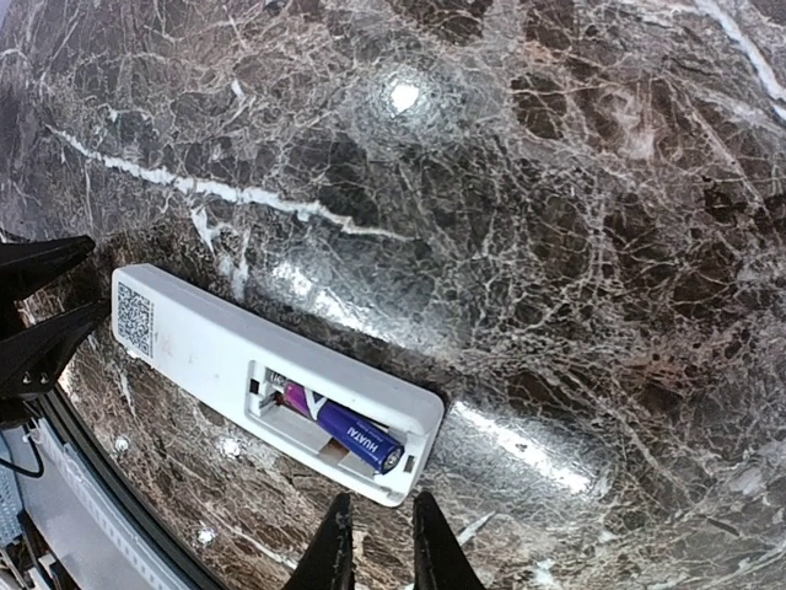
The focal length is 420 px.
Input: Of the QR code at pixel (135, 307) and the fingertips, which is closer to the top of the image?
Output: The QR code at pixel (135, 307) is closer to the top edge than the fingertips.
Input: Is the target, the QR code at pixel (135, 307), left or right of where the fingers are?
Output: From what I can see, left.
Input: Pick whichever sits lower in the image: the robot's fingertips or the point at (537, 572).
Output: The point at (537, 572) is lower in the image.
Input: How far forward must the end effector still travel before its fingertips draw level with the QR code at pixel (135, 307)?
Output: About 7.5 centimeters.
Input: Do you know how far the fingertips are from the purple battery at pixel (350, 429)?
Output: Around 2.7 centimeters to the purple battery at pixel (350, 429).
